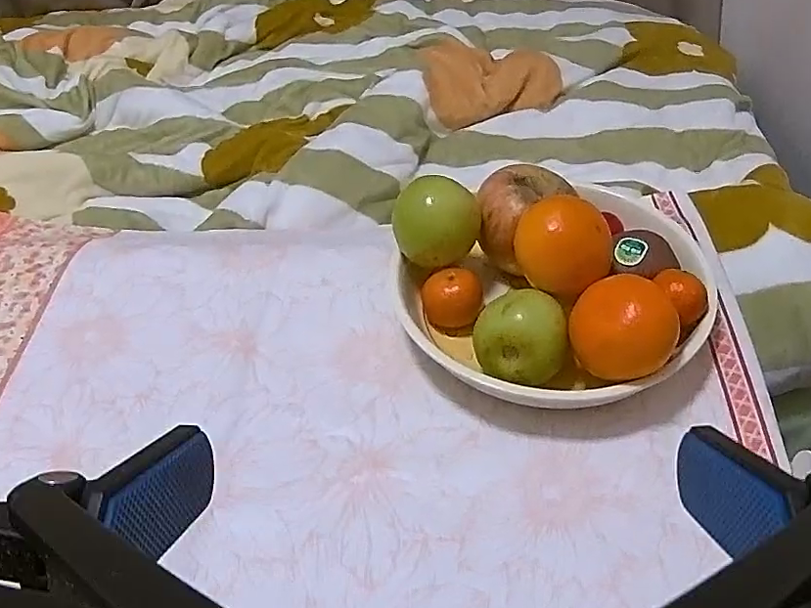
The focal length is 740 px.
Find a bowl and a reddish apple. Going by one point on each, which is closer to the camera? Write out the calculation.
Bowl: pixel (636, 388), depth ≈ 37.0 cm
Reddish apple: pixel (514, 202), depth ≈ 44.3 cm
Depths: 37.0 < 44.3
Answer: bowl
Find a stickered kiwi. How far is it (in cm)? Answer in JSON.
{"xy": [646, 251], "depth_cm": 43.3}
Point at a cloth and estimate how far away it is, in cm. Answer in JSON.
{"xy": [333, 403], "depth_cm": 41.0}
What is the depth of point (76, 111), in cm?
104.3
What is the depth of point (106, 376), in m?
0.42
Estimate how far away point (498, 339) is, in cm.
39.0
